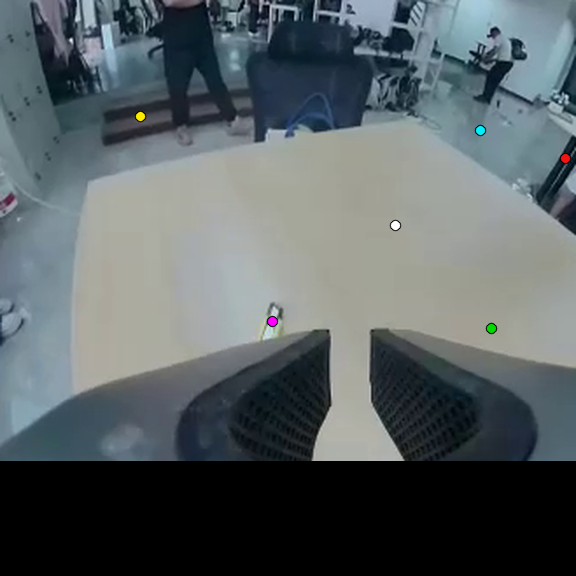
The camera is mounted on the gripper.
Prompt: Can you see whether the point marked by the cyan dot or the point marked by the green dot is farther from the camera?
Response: The point marked by the cyan dot.

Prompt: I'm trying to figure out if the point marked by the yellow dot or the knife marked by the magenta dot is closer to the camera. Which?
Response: The knife marked by the magenta dot.

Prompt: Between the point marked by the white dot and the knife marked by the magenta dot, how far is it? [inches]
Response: 11.8 in.

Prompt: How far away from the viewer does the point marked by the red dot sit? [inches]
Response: 55.6 in.

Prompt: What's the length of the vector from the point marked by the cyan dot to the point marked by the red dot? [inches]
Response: 63.9 in.

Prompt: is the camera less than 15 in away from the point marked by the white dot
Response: No.

